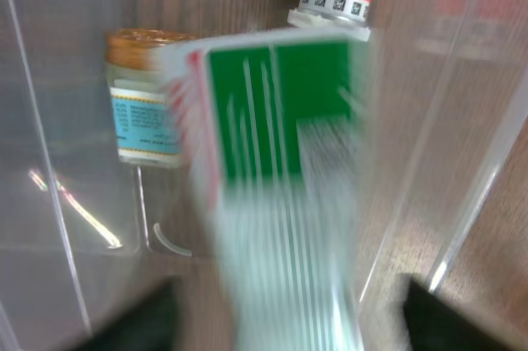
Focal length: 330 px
- Forward gap along the gripper's pointing direction between gripper tips and the jar @ <144, 96>? No need to be exact.
- Depth-wise, along the approach, the jar @ <144, 96> lies in front of the fingers by 5 cm.
- For the fingers to point straight at the jar @ <144, 96>, how much horizontal and vertical travel is needed? No need to be exact.
- The in-plane displacement between the gripper axis and the jar @ <144, 96> amounts to 6 cm left and 5 cm up.
